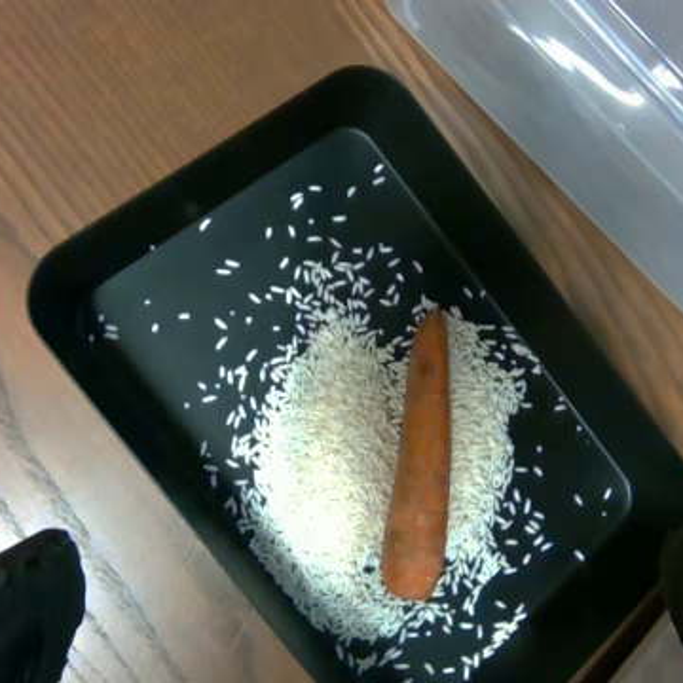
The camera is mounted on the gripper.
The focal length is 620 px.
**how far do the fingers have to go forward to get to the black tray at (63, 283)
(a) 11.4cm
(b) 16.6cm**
(b)

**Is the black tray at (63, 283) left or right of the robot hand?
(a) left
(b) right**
(a)

